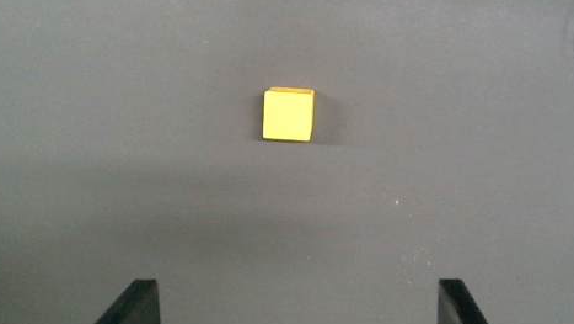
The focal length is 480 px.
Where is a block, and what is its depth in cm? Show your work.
Position in the image: (288, 107)
Opposite edges: (286, 139), (290, 87)
Size in the image = sqrt((290 - 286)**2 + (139 - 87)**2) = 52 px
Real size ~ 5.4 cm
Distance = focal length * real size / size in the image = 480 * 5.4 / 52 = 49.8 cm
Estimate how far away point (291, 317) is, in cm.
58.5
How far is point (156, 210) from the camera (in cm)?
56.4
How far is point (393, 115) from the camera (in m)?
0.543
